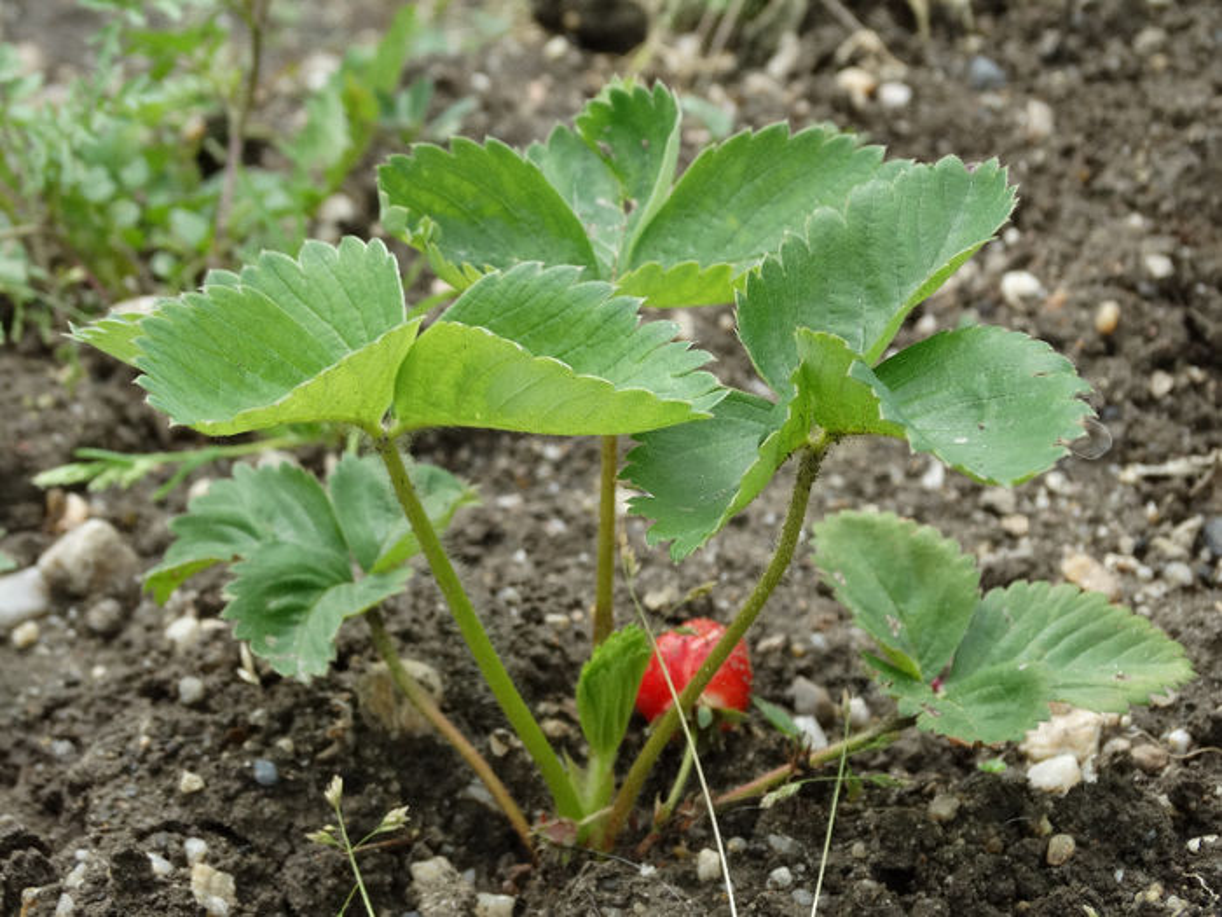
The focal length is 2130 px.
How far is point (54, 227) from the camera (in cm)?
64.1
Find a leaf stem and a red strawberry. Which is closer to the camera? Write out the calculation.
Leaf stem: at (727, 638), depth ≈ 42.2 cm
Red strawberry: at (686, 664), depth ≈ 48.6 cm
Comparison: 42.2 < 48.6
Closer: leaf stem
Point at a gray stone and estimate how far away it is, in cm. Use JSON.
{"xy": [91, 563], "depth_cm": 55.4}
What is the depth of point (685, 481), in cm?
40.6
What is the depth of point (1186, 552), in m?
0.53
